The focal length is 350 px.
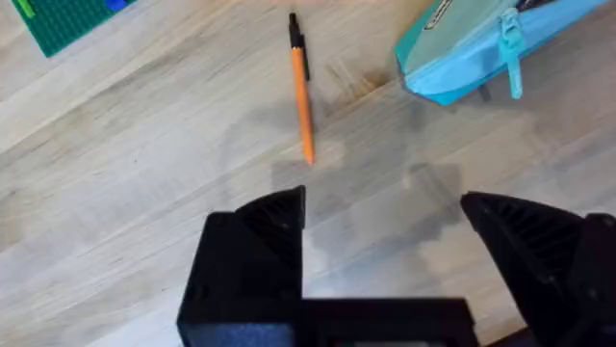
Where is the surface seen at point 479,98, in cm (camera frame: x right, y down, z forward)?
(17.1, -7.7, 34.4)

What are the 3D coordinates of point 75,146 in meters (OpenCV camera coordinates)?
(-0.243, -0.033, 0.371)

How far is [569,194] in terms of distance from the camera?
0.346 metres

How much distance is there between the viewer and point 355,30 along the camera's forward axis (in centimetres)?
34.5

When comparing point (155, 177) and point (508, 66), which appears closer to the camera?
point (508, 66)

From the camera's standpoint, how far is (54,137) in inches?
14.65

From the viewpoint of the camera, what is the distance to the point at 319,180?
0.359 meters

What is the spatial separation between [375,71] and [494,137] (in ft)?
0.438

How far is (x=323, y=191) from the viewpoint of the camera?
36.0cm

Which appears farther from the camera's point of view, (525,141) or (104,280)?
(104,280)

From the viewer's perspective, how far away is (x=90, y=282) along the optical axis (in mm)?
383

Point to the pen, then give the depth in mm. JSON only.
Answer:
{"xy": [301, 87], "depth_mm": 346}

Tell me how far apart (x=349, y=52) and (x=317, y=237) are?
18.9 centimetres

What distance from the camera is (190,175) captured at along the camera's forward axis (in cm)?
36.7

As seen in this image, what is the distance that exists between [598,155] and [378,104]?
0.219 meters

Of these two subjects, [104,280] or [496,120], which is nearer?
[496,120]

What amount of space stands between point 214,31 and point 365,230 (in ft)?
0.832

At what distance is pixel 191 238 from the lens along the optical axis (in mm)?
372
